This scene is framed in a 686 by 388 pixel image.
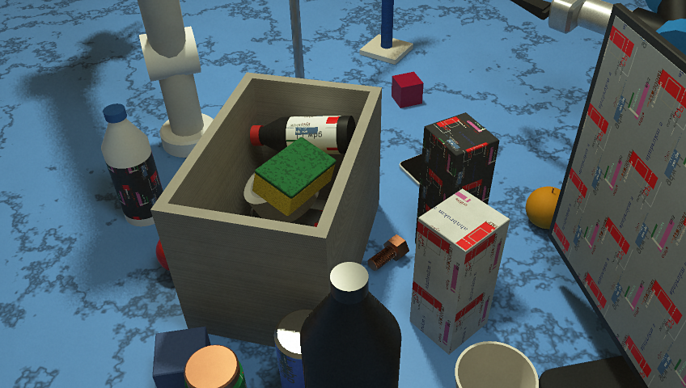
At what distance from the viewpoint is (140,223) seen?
0.967 m

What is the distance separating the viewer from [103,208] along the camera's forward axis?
1.006 m

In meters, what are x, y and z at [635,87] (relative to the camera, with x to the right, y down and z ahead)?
(0.287, -0.104, 0.602)

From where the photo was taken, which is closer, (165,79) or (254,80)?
(254,80)

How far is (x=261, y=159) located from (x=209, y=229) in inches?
12.26

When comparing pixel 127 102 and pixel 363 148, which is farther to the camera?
pixel 127 102

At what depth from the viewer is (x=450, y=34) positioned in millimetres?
1431

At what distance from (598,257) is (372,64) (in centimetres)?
75.3

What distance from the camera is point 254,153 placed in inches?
36.74

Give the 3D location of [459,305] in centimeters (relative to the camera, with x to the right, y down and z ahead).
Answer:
(13.6, 13.0, 71.9)

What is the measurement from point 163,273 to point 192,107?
0.313 meters

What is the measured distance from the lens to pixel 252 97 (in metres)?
0.892

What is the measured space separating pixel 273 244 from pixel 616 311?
0.394 m

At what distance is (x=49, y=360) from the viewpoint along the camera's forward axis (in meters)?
0.790

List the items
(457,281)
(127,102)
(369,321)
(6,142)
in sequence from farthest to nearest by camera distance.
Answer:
(127,102), (6,142), (457,281), (369,321)

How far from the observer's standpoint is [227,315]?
2.545ft

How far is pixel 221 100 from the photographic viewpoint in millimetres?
1240

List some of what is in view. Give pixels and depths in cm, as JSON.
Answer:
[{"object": "bolt", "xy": [389, 252], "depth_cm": 88.6}, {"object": "bottle", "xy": [308, 128], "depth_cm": 84.4}, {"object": "sponge", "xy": [293, 175], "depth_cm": 77.7}, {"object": "box", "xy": [456, 268], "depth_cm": 68.2}]
